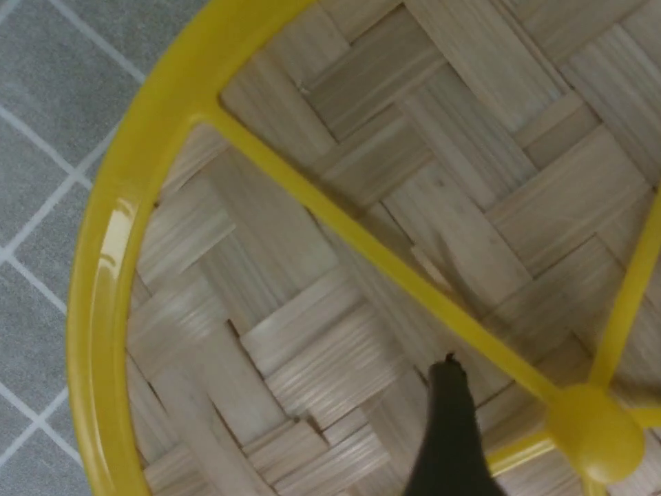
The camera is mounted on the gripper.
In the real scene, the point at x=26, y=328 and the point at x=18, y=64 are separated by 97mm, point to point.
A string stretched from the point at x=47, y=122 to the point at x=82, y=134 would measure 13mm.
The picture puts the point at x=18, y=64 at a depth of 228mm.
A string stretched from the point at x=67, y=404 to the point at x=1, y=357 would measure 31mm.
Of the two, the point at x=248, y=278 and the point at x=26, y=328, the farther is the point at x=26, y=328.
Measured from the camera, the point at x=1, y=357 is 241mm away.
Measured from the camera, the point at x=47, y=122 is 228mm away.
